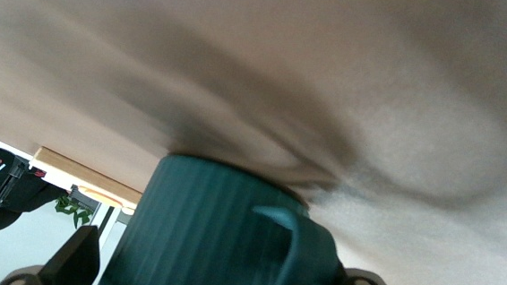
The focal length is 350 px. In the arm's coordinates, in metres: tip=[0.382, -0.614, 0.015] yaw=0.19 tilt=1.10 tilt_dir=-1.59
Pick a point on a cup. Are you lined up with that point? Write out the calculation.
Cup: pixel (221, 250)
Spot straight below the gripper: (229, 176)
Gap right in the picture: about 0.010 m, after correcting for the viewing angle (in raw pixels, the point is left of the landing spot)
Gap up in the picture: about 0.038 m, after correcting for the viewing angle (in raw pixels, the point is below the landing spot)
Picture right, in the arm's axes = (cos(yaw), sin(yaw)) = (cos(0.19), sin(0.19)) = (0.982, 0.189)
Picture up, in the arm's axes = (-sin(yaw), cos(yaw)) = (-0.189, 0.982)
Move = gap right * picture right + gap up * picture up = 0.010 * (0.982, 0.189) + 0.038 * (-0.189, 0.982) = (0.003, 0.039) m
Target = tip + move = (0.382, -0.614) + (0.003, 0.039) = (0.385, -0.575) m
Distance to move = sqrt(0.003^2 + 0.039^2) = 0.039 m
Lined up (within 0.02 m)? 0.039 >= 0.02, so no
